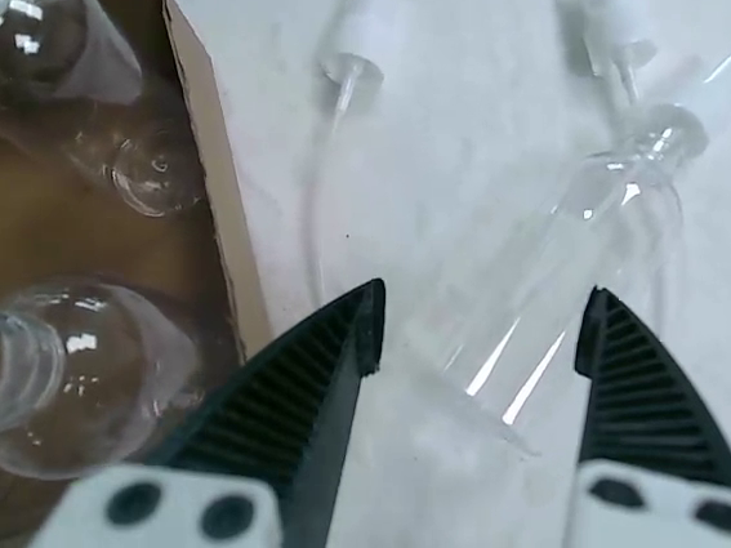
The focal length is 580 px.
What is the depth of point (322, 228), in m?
0.225
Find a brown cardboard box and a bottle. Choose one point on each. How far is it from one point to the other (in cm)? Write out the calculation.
Brown cardboard box: at (61, 226), depth ~ 22.2 cm
Bottle: at (87, 108), depth ~ 15.7 cm
Gap in the image plane ~ 5.7 cm
Depth gap = 22.2 - 15.7 = 6.5 cm
Distance = sqrt(gap in the image plane**2 + depth gap**2) = sqrt(5.7**2 + 6.5**2) = 8.6 cm
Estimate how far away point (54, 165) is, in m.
0.229
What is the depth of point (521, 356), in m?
0.210
